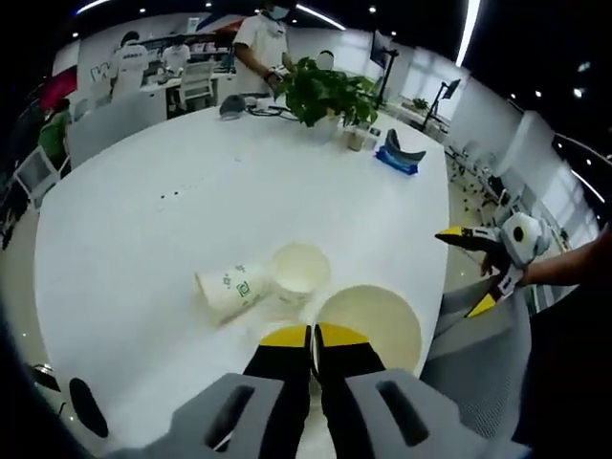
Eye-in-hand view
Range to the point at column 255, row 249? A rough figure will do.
34 cm
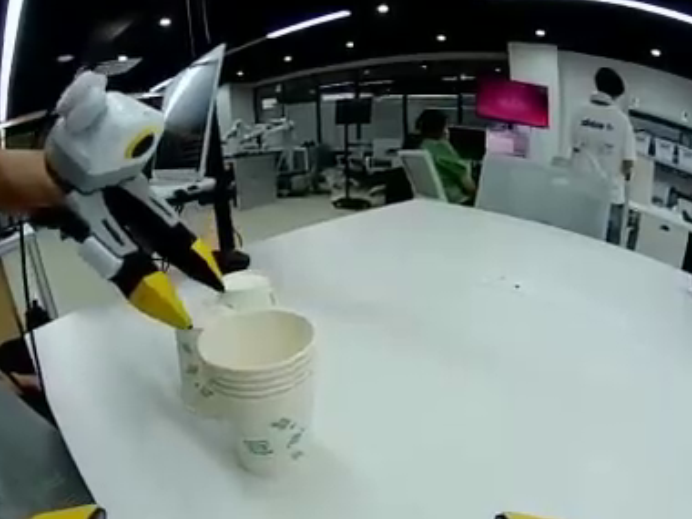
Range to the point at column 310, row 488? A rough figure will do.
23 cm
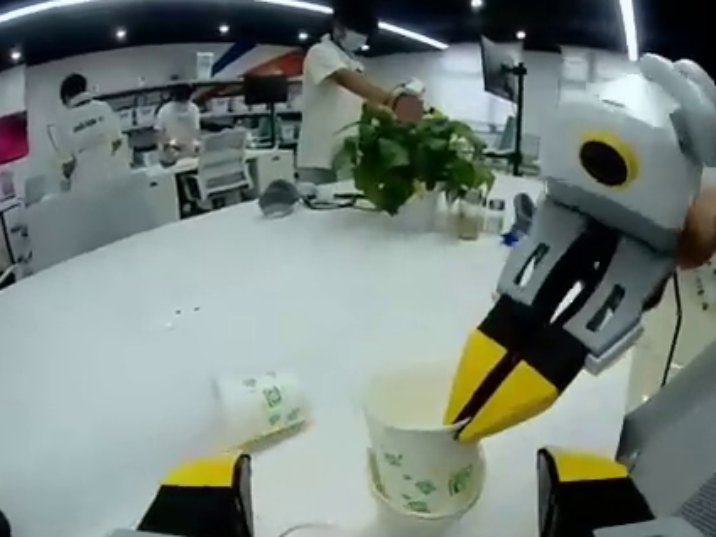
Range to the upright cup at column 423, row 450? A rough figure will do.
15 cm
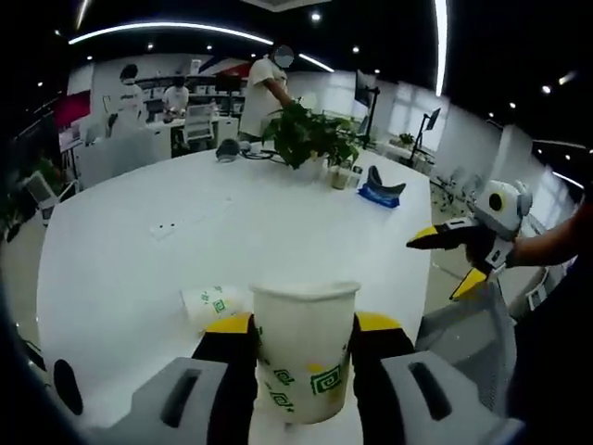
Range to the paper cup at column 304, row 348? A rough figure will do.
7 cm
